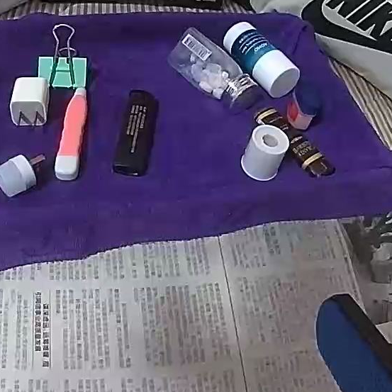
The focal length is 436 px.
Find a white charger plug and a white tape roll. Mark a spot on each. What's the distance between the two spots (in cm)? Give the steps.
White charger plug: at (28, 99), depth ≈ 31.1 cm
White tape roll: at (263, 149), depth ≈ 29.5 cm
Offset across the image ≈ 17.2 cm
Depth offset = 31.1 − 29.5 = 1.6 cm
Total distance = √(offset across the image² + depth offset²) = √(17.2² + 1.6²) = 17.3 cm
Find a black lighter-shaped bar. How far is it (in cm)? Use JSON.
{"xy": [136, 131], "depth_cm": 31.8}
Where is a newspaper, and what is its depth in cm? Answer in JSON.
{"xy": [117, 391], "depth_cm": 21.8}
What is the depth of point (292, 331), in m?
0.248
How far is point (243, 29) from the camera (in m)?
0.379
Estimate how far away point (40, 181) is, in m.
0.297
